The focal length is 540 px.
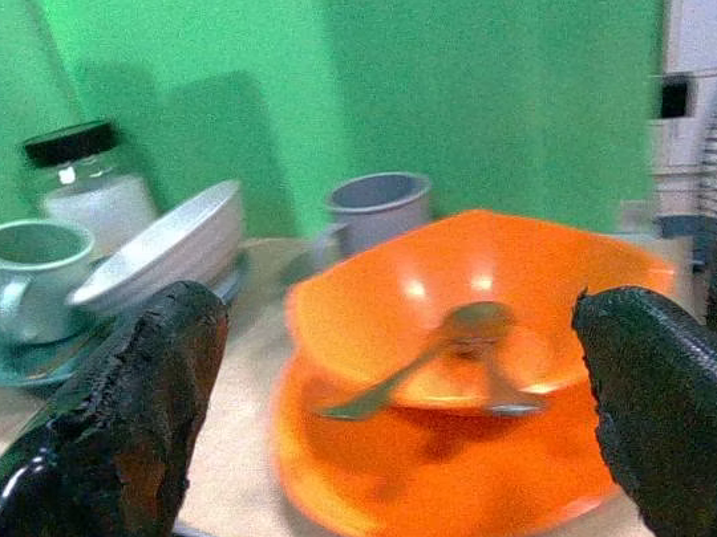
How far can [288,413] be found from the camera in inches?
11.74

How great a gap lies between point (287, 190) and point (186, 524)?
0.352m

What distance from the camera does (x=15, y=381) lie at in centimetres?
35.3

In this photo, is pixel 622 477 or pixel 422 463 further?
pixel 422 463

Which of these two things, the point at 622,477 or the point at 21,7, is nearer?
the point at 622,477

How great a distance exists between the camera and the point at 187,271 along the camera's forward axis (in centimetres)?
37.3

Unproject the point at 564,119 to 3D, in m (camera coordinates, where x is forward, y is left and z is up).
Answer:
(0.403, -0.155, 0.112)

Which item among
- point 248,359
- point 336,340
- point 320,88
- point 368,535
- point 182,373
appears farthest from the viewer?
point 320,88

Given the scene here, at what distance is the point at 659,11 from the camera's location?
0.345 metres

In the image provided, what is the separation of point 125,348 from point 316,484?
0.653 feet

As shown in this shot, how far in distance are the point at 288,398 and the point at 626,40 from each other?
0.321 m

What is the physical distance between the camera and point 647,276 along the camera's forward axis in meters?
0.267

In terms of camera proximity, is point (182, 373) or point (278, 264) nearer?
point (182, 373)

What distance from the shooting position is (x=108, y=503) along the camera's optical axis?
0.202 feet

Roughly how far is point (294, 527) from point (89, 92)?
1.796 ft

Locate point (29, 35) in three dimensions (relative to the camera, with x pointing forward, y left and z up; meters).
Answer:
(0.581, 0.353, 0.251)

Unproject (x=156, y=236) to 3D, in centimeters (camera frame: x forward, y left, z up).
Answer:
(48.0, 18.0, 2.8)

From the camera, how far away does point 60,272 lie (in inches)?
16.19

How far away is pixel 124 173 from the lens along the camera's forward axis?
565mm

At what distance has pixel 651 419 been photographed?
0.076 meters

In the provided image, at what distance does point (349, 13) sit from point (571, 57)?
0.180 m

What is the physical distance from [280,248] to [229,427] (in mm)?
265

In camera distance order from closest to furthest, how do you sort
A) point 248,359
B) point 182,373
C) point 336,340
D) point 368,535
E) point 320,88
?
point 182,373 < point 368,535 < point 336,340 < point 248,359 < point 320,88
